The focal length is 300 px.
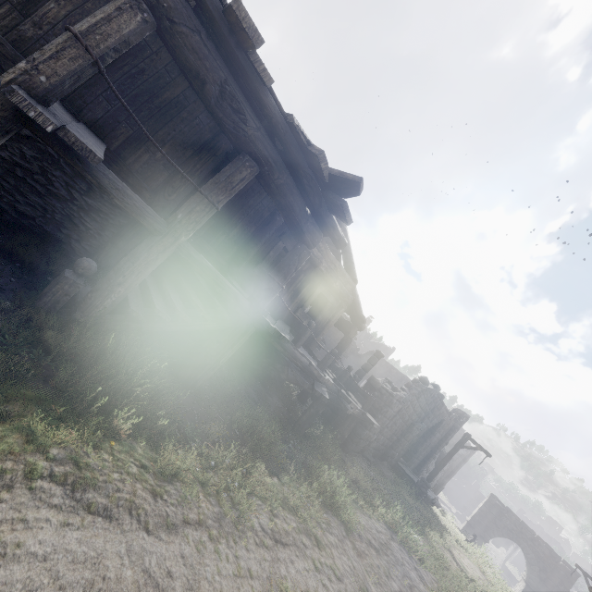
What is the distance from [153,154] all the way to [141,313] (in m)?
3.40

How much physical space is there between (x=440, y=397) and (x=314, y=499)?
46.0 ft

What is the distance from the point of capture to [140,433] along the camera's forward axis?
387 centimetres

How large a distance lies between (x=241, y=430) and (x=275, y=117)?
6087 millimetres

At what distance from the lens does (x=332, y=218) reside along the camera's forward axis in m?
6.43

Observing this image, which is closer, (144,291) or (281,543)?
(281,543)

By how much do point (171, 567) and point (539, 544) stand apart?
39.7m

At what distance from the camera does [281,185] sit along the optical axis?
219 inches

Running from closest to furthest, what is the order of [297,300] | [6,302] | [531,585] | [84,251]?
1. [6,302]
2. [84,251]
3. [297,300]
4. [531,585]

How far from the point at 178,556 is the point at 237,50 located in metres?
6.12

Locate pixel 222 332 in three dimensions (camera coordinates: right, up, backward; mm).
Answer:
(-1538, -764, -6191)

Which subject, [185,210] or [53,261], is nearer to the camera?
[185,210]

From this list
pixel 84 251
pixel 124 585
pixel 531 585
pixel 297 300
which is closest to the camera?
pixel 124 585

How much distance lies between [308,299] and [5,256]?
7580 mm

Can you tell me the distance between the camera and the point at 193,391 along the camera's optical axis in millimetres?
6223

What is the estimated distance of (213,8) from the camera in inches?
152

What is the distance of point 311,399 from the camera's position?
573 inches

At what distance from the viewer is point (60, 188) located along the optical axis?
5594 mm

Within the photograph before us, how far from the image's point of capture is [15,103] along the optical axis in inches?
122

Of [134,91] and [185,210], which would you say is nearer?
[185,210]

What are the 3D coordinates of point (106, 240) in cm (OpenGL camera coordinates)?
(-403, 119, -631)

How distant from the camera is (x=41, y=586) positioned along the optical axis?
76.0 inches

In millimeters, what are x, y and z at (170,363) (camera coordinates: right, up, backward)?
(-2696, -1462, -6367)
